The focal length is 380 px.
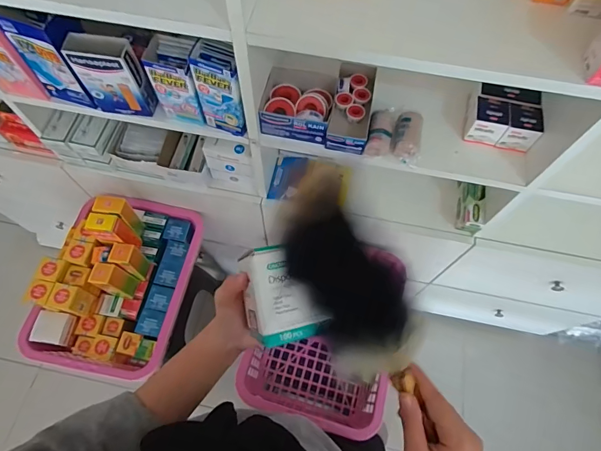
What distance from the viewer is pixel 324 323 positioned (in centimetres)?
34.4

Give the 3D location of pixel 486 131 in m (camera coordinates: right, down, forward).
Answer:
(0.319, -0.160, 0.646)

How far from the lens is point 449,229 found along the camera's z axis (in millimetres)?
866

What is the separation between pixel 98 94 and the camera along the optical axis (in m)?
0.653

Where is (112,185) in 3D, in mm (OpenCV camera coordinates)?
(-475, -101, 956)

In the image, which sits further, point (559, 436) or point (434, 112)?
point (559, 436)

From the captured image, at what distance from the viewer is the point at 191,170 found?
87.1cm

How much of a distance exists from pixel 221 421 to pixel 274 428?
0.051m

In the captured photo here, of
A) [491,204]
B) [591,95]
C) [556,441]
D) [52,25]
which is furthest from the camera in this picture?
[556,441]

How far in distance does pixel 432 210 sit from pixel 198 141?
0.575 m

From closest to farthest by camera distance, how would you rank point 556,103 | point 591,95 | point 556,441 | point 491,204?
point 591,95, point 556,103, point 491,204, point 556,441

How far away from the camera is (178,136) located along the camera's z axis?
90.5cm

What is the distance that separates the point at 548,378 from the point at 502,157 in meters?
1.127

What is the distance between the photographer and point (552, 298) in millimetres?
981

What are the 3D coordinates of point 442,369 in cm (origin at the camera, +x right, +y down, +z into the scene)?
(56.6, 57.3, 150.7)

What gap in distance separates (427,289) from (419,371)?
0.840 meters

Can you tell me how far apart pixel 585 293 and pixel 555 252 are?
0.519 ft

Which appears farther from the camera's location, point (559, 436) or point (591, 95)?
point (559, 436)

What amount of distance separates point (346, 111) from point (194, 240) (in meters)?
0.487

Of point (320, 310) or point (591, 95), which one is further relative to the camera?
point (591, 95)

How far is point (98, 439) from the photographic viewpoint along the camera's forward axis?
365 mm

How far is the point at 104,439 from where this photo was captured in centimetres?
36.6

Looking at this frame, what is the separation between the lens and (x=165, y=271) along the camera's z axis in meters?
0.916
